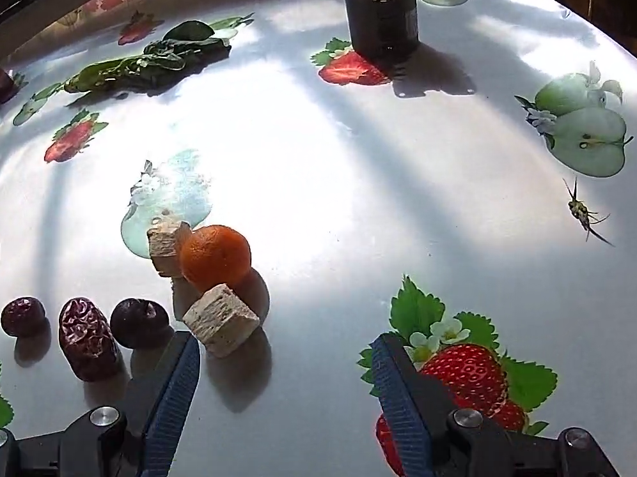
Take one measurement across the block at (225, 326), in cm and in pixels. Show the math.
Actual size: about 2.5 cm
Edges: (200, 299), (241, 344)
Apparent size = sqrt((241 - 200)^2 + (344 - 299)^2) = 61 px
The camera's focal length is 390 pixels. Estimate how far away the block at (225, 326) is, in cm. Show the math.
Depth = focal length * actual size / apparent size = 390 * 2.5 / 61 = 16.0 cm
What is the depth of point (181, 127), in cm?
27.9
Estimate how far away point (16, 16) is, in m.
0.94
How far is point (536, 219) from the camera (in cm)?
16.4
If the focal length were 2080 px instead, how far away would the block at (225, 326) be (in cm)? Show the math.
Depth = focal length * actual size / apparent size = 2080 * 2.5 / 61 = 85.2 cm
